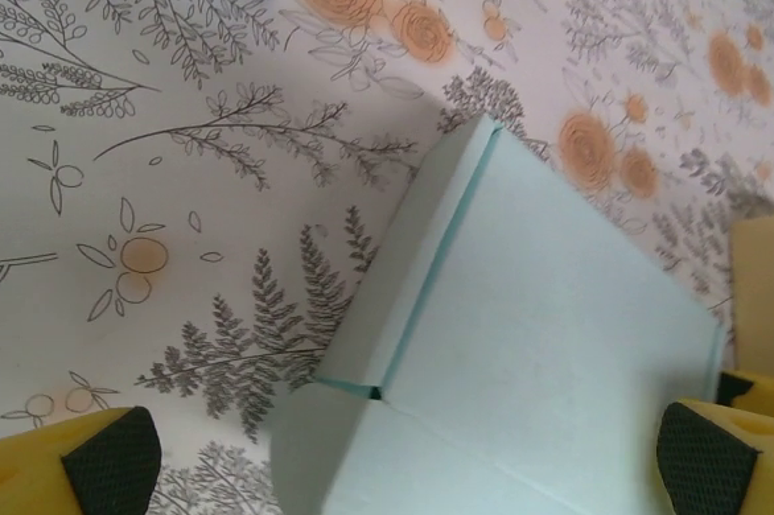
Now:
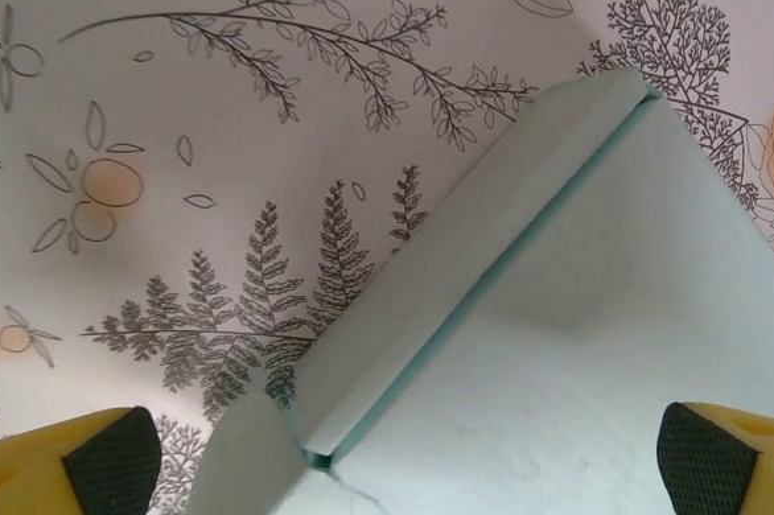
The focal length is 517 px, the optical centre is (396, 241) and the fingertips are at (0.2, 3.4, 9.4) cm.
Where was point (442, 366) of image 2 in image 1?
[432, 310]
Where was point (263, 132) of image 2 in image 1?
[247, 200]
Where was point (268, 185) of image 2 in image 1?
[258, 237]
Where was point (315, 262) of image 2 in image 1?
[302, 288]
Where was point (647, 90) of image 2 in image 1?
[494, 125]
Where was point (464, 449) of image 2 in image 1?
[461, 370]
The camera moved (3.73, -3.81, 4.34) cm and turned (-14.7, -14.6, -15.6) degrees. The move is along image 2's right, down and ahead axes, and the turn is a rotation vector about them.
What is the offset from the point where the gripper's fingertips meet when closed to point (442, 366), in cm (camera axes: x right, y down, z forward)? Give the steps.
Match in image 1: (432, 310)
Lens distortion: small
Corrected for the turn = (432, 310) rotated by (14.7, 14.6, 15.6) degrees = (566, 204)
Parallax in y = 204 - 366 = -162 px
Pixels from centre = 204 - 241 = -37 px
Depth = (focal length * move down - pixels from centre * move ahead) / parallax = (517 * (-3.81) - (-37) * 4.34) / (-162) = (-1969.77 - (-160.58)) / (-162) = -1809.19 / (-162) = 11.2 cm
Right of the camera = (x - centre x) * depth / focal length = (442 - 396) * 11.2 / 517 = 1.0 cm
Down from the camera = (y - centre y) * depth / focal length = (366 - 241) * 11.2 / 517 = 2.7 cm
Offset = (right, down, depth) - fingertips = (1.0, 2.7, 11.2) - (0.2, 3.4, 9.4) = (0.8, -0.7, 1.8) cm
Is that point where the fingertips would close? no
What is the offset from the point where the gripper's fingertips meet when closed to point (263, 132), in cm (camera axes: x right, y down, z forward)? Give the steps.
Match in image 1: (247, 200)
Lens distortion: small
Corrected for the turn = (247, 200) rotated by (14.7, 14.6, 15.6) degrees = (412, 43)
Parallax in x = 412 - 263 = 149 px
Pixels from centre = 412 - 396 = 16 px
Depth = (focal length * move right - pixels from centre * move ahead) / parallax = (517 * 3.73 - 16 * 4.34) / 149 = (1928.41 - 69.44) / 149 = 1858.97 / 149 = 12.5 cm
Right of the camera = (x - centre x) * depth / focal length = (263 - 396) * 12.5 / 517 = -3.2 cm
Down from the camera = (y - centre y) * depth / focal length = (132 - 241) * 12.5 / 517 = -2.6 cm
Offset = (right, down, depth) - fingertips = (-3.2, -2.6, 12.5) - (0.2, 3.4, 9.4) = (-3.4, -6.0, 3.1) cm
Is that point where the fingertips would close? no
